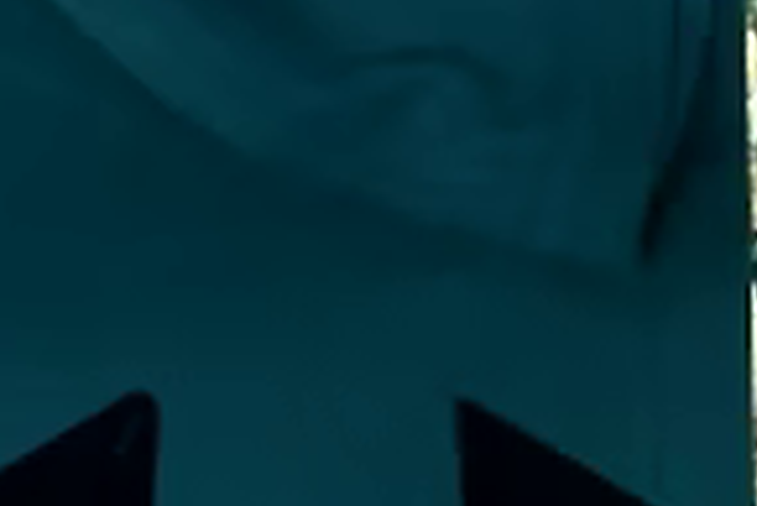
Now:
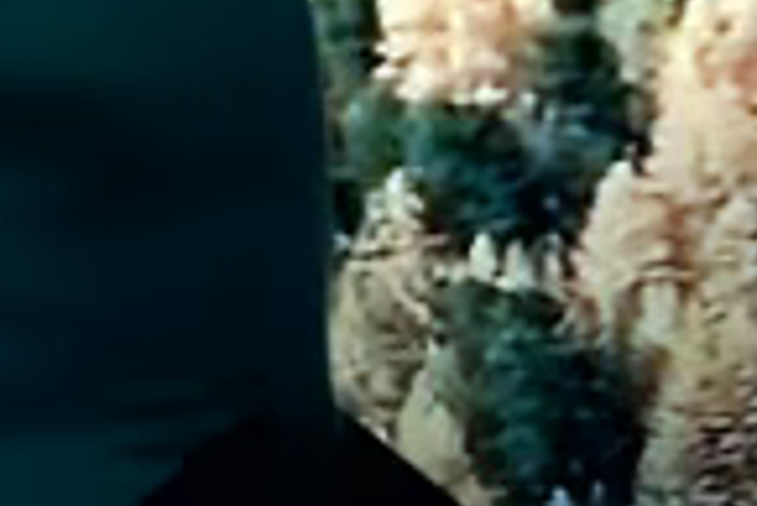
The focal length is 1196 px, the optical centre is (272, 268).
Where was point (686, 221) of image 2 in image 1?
out of view
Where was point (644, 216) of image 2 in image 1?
out of view
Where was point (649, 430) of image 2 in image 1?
out of view
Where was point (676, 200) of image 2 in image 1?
out of view
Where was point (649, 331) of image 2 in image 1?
out of view
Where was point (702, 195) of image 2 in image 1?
out of view
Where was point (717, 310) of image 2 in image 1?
out of view
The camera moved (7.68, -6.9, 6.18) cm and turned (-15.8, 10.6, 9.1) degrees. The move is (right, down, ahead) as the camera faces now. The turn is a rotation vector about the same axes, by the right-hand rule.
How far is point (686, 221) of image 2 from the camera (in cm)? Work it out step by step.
Match in image 1: out of view, so can't triangulate
Estimated depth ≈ 19.8 cm
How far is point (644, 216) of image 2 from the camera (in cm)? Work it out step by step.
Match in image 1: out of view, so can't triangulate
Estimated depth ≈ 19.9 cm
